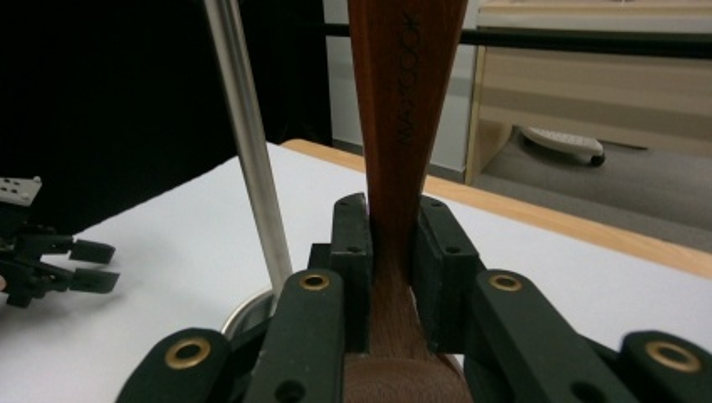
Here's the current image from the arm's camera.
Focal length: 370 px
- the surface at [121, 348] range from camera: 34.3 cm
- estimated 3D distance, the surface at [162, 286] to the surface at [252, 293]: 11.1 cm
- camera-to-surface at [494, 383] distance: 6.7 cm
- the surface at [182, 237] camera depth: 48.4 cm
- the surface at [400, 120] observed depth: 7.2 cm
